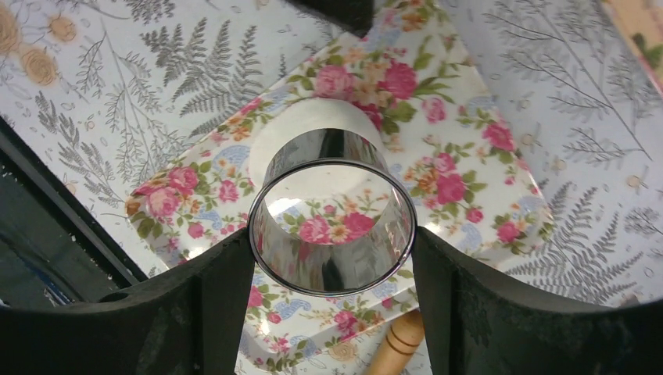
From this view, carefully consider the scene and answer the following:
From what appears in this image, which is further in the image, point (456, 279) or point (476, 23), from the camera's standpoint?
point (476, 23)

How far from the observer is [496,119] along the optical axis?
247 mm

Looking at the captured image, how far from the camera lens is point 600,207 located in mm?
262

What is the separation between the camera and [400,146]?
0.851ft

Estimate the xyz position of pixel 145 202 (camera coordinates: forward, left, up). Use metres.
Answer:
(0.296, 0.167, -0.010)

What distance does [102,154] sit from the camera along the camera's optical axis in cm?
28.8

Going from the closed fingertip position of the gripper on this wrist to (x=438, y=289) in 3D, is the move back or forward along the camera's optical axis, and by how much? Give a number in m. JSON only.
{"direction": "back", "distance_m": 0.039}

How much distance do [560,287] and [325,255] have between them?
0.235 meters

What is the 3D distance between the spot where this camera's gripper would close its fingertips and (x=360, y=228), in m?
0.136

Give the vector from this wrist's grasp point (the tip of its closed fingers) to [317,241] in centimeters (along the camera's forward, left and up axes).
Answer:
(14.1, 1.4, -2.4)

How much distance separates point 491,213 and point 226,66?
23.7cm

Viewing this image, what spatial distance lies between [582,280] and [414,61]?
9.10 inches

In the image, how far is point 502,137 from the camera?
250 millimetres

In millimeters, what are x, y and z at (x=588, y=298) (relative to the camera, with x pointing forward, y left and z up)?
(287, -218, -92)

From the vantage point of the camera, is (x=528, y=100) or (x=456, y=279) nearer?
(x=456, y=279)

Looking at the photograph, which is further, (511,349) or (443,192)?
(443,192)

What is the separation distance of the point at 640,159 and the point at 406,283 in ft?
0.660

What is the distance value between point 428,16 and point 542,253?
0.209 meters

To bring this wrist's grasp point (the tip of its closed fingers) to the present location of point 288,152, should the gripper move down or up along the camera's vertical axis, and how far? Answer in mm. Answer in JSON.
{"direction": "up", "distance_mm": 35}

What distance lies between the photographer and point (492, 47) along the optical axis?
235mm

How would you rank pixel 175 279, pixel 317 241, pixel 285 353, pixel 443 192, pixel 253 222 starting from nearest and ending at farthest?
pixel 175 279 → pixel 253 222 → pixel 443 192 → pixel 317 241 → pixel 285 353

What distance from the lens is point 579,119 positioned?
244 mm

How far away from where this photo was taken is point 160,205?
0.297 m

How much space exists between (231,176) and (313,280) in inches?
6.27

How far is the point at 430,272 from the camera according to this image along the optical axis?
11.9cm

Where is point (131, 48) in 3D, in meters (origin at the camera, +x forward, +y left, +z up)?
(0.259, 0.157, 0.111)

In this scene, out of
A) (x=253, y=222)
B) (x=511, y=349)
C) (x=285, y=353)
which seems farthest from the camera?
(x=285, y=353)
